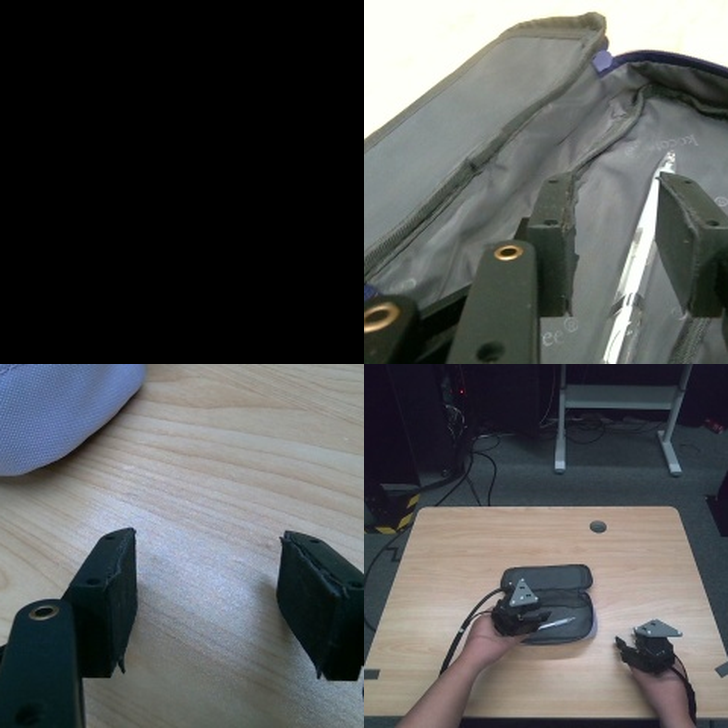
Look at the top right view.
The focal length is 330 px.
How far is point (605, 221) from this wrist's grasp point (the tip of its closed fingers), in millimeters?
60

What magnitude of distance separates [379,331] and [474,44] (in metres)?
0.250

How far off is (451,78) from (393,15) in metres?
0.127

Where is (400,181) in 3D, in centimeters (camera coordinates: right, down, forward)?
(-6.9, 0.0, 16.7)

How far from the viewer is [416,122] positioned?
0.202m

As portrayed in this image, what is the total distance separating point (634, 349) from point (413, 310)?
0.112 metres

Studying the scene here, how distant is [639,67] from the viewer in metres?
0.192

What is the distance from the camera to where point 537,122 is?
0.562 ft

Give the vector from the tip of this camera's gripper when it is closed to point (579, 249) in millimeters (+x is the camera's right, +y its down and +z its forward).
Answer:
(-5, 26, 52)

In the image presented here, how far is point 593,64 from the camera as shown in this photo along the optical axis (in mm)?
186

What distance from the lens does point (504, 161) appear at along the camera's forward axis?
16.2 cm

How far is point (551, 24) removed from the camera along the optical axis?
221mm

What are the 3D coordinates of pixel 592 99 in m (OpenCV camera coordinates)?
(0.027, -0.048, 0.190)

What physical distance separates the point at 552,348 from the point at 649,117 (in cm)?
14.0

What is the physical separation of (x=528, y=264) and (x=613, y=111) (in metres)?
0.155

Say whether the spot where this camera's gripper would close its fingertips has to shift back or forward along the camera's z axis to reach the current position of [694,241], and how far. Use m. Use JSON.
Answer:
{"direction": "back", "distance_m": 0.039}

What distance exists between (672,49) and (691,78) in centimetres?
7.7

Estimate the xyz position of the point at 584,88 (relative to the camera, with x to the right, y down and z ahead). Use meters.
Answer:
(0.022, -0.053, 0.184)

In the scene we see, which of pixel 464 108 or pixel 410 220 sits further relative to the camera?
pixel 464 108

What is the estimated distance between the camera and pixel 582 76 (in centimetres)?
18.3

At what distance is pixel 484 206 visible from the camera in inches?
6.26

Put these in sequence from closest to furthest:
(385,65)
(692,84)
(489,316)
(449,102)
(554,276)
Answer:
(489,316), (554,276), (692,84), (449,102), (385,65)

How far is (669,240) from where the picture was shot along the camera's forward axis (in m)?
0.090

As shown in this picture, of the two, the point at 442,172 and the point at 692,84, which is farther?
the point at 692,84

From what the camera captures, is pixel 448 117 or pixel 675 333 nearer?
pixel 675 333

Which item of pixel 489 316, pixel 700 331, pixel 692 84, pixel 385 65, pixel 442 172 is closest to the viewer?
pixel 489 316

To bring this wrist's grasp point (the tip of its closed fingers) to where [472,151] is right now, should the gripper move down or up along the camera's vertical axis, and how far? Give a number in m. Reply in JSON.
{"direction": "up", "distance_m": 0.022}
